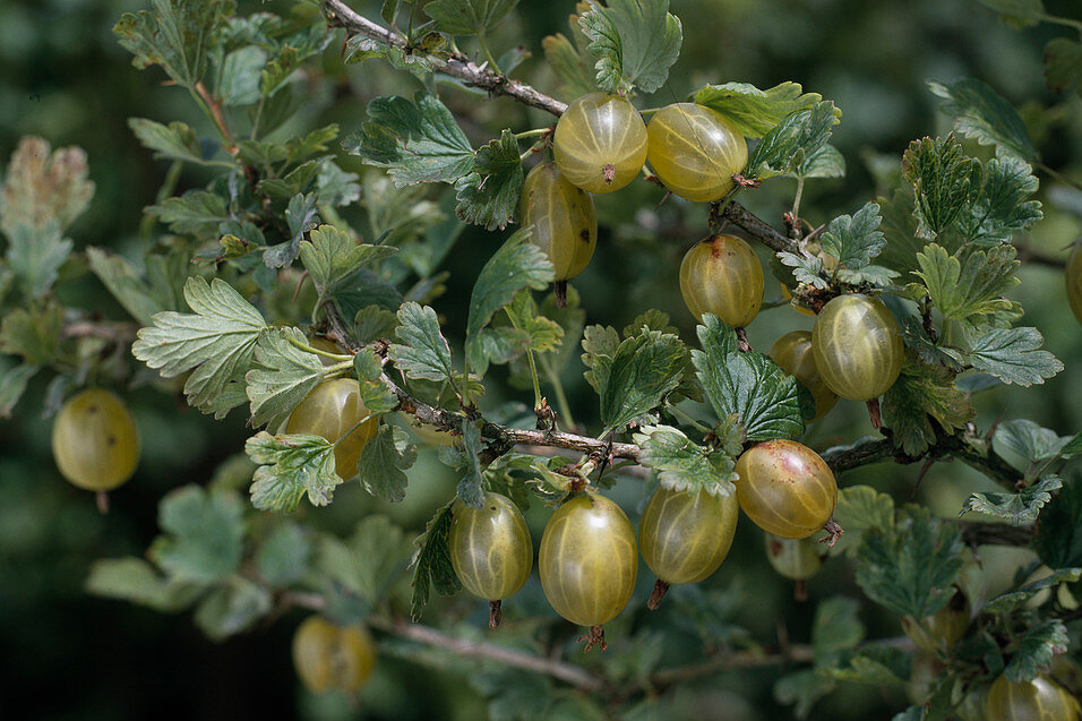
the gooseberry @ (x=589, y=561) z-depth:
7.5 inches
depth to the spot at (x=217, y=309):
8.2 inches
the green leaf @ (x=203, y=341) z distance from camera:
8.2 inches
the spot at (x=94, y=439) minus the twig @ (x=328, y=7) depth:
2.8 inches
